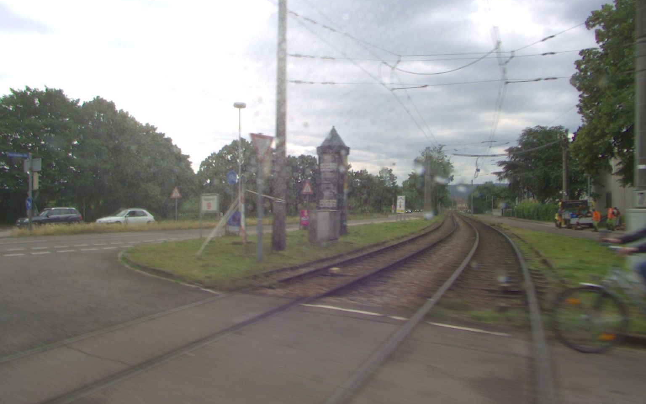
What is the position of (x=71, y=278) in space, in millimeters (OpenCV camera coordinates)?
(-5067, 1485, 8145)

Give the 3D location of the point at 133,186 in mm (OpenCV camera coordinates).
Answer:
(-22895, -1830, 48993)

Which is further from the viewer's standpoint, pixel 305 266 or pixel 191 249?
pixel 191 249

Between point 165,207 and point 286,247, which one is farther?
point 165,207

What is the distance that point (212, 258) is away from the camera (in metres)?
10.9

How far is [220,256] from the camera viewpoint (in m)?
11.3

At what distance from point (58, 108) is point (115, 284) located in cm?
4354

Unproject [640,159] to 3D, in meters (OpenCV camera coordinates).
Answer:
(28.68, -3.72, 38.29)

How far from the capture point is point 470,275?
1064 cm

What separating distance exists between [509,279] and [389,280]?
297 cm

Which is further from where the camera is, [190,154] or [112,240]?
[190,154]

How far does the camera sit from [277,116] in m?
13.5

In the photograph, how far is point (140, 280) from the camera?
830cm

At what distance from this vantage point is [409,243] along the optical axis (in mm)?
20821

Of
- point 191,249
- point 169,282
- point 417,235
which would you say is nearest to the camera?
point 169,282

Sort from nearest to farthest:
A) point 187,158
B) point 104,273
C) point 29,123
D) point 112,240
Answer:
1. point 104,273
2. point 112,240
3. point 29,123
4. point 187,158

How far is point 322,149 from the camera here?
67.9 feet

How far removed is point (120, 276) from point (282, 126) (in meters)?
6.93

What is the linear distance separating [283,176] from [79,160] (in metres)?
36.8

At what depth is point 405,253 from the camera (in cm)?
1610

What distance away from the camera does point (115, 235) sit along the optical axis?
20.6 metres

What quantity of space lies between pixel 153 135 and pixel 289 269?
157 feet

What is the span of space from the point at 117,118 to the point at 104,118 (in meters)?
1.29
